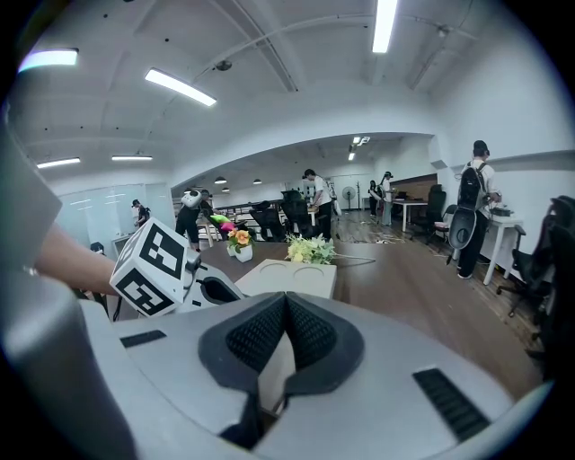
Q: From the camera's viewpoint, is the surface at (353, 232) closer in than the surface at (279, 172)?
A: Yes
B: No
A: A
Q: Distance from camera to the surface at (206, 155): does it exceed 540 centimetres?
A: No
B: Yes
A: A
Q: how much further back is the surface at (377, 157) compared to the surface at (377, 115)
A: 527 centimetres
B: 113 centimetres
C: 53 centimetres
D: 244 centimetres
A: D
Q: What's the range from the camera to the surface at (312, 118)?
A: 123 centimetres
B: 731 centimetres
C: 223 centimetres
D: 403 centimetres
A: C
